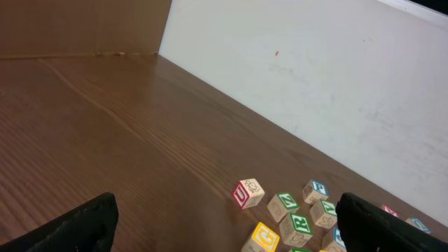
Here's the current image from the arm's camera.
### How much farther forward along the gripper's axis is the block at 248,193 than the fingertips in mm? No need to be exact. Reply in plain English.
About 176 mm along the axis.

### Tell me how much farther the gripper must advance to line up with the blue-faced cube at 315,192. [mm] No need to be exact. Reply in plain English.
The blue-faced cube at 315,192: 229 mm.

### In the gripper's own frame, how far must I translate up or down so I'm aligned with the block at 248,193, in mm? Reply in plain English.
It's 154 mm down in the gripper's frame.

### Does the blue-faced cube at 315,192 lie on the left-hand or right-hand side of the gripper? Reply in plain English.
For the blue-faced cube at 315,192, it's right.

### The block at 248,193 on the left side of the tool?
nope

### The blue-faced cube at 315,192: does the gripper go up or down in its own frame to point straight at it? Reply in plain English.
Move the gripper down.

